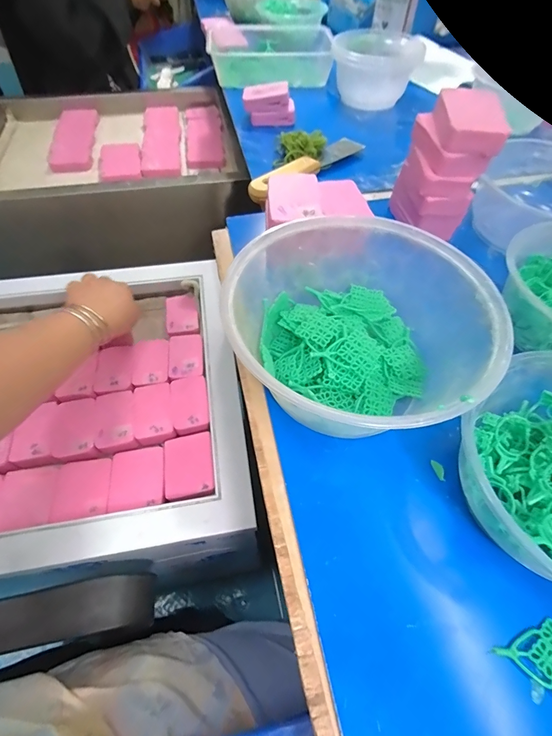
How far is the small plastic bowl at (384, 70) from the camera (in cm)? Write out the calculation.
Opposite edges: (332, 53), (425, 53)
True size ≈ 14.5 cm
Size in the image = 425 − 332 = 93 px
Focal length ≈ 360 px
Depth = focal length × true size ÷ size in the image = 360 × 14.5 ÷ 93 = 56.1 cm
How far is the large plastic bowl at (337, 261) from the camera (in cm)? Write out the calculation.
Opposite edges: (224, 328), (513, 328)
True size ≈ 20.3 cm
Size in the image = 513 − 224 = 289 px
Depth = focal length × true size ÷ size in the image = 360 × 20.3 ÷ 289 = 25.3 cm
